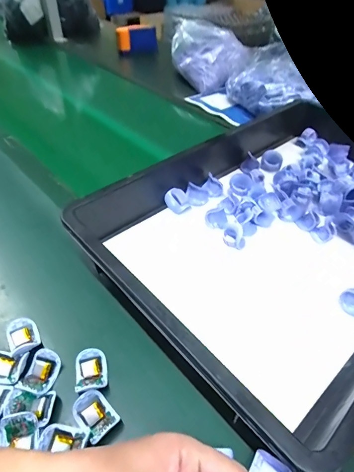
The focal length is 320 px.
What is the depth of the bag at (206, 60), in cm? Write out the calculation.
Edge pixels: (178, 24), (230, 76)
Real size ≈ 20.3 cm
Size in pixels = √((230 − 178)² + (76 − 24)²) = 74 px
Distance from the camera = focal length × real size / size in pixels = 320 × 20.3 / 74 = 87.8 cm
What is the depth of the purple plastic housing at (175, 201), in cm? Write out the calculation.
Edge pixels: (170, 189), (183, 212)
Real size ≈ 4.1 cm
Size in pixels = √((183 − 170)² + (212 − 189)²) = 26 px
Distance from the camera = focal length × real size / size in pixels = 320 × 4.1 / 26 = 50.5 cm
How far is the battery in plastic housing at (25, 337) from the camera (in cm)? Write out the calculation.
Edge pixels: (23, 317), (23, 353)
Real size ≈ 3.9 cm
Size in pixels = 353 − 317 = 36 px
Distance from the camera = focal length × real size / size in pixels = 320 × 3.9 / 36 = 34.7 cm
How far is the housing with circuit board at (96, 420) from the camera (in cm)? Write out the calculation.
Edge pixels: (78, 396), (107, 433)
Real size ≈ 4.3 cm
Size in pixels = √((107 − 78)² + (433 − 396)²) = 47 px
Distance from the camera = focal length × real size / size in pixels = 320 × 4.3 / 47 = 29.3 cm
